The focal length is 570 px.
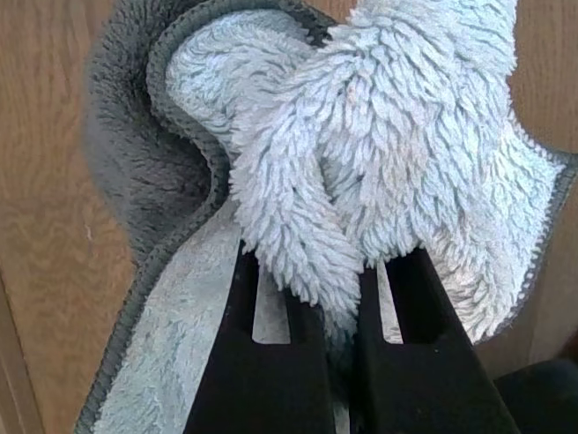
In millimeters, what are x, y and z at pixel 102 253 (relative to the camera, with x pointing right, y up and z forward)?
(-169, -33, 515)

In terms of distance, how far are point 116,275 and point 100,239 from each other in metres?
0.039

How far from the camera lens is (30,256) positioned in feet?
1.680

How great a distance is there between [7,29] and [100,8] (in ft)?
0.241

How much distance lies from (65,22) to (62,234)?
0.184 m

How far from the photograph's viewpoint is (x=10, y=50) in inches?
16.92

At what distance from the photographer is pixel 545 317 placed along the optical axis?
56.3 cm

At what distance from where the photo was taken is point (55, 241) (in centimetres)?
50.7

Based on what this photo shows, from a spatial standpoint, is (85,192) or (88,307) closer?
(85,192)

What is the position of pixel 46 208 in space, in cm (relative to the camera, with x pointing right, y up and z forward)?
(-21.1, 0.7, 49.2)

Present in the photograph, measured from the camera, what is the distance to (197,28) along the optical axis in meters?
0.121

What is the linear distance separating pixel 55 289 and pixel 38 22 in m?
0.241

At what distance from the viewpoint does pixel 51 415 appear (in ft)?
1.963

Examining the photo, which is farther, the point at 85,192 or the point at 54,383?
the point at 54,383

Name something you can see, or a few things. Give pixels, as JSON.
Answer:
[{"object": "fluffy pale-grey cloth", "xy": [396, 93]}]

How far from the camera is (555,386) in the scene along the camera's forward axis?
19.28 inches

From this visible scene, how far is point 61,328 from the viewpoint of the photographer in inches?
21.62
